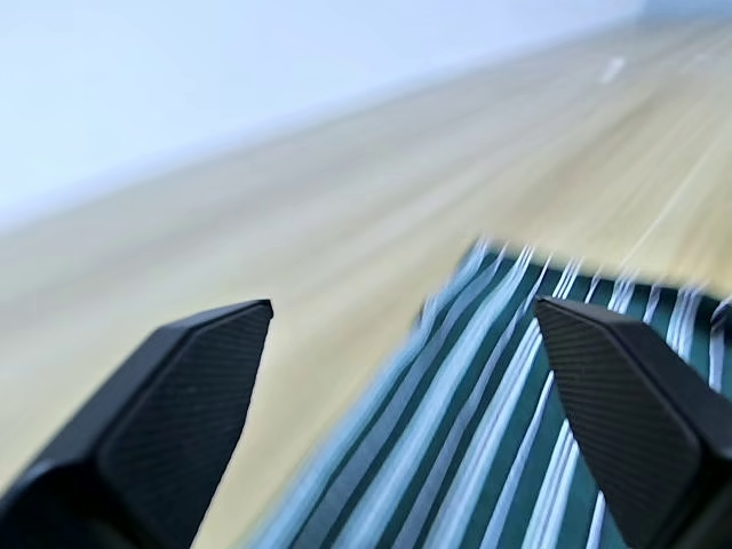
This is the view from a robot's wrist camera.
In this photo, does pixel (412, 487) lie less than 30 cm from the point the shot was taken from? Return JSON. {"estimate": true}
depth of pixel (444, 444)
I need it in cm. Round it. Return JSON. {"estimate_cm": 18}
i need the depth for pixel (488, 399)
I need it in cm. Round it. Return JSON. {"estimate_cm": 19}
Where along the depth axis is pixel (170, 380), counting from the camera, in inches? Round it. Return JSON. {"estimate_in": 2}
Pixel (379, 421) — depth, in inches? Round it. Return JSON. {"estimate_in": 8}
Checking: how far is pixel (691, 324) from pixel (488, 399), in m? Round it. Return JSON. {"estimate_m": 0.14}
